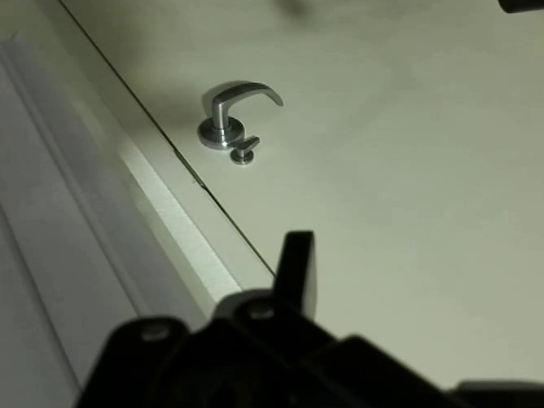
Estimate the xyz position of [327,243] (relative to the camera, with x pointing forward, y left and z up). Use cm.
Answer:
(81.1, -7.7, -5.4)

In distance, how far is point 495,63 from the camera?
3.716ft

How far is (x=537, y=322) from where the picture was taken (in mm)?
721

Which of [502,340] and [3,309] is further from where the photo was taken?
[502,340]

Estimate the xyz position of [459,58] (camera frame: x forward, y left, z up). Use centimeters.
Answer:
(114.4, -37.3, 29.1)

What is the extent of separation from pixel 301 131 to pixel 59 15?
559mm

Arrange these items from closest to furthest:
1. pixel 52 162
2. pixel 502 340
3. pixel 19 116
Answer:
1. pixel 52 162
2. pixel 19 116
3. pixel 502 340

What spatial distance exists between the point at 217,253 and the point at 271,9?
663 mm

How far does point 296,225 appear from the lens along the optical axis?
2.739 feet

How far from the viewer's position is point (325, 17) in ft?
4.078

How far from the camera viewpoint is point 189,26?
1199 millimetres

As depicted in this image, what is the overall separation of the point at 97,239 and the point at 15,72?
15.0 centimetres

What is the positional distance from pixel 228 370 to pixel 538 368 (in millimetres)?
671

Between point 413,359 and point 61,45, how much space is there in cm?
84.3

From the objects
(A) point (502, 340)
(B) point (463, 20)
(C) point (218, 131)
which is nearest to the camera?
(A) point (502, 340)

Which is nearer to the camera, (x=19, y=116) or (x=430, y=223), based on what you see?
(x=19, y=116)

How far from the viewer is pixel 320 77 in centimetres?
108.5

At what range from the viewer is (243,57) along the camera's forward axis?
1.126 m

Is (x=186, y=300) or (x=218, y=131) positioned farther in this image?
(x=218, y=131)

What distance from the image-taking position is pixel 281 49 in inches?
45.35

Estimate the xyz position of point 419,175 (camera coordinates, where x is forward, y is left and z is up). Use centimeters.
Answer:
(90.6, -23.0, 4.4)

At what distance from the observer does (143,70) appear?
3.571 feet

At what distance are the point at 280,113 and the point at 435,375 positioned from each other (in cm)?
51.4
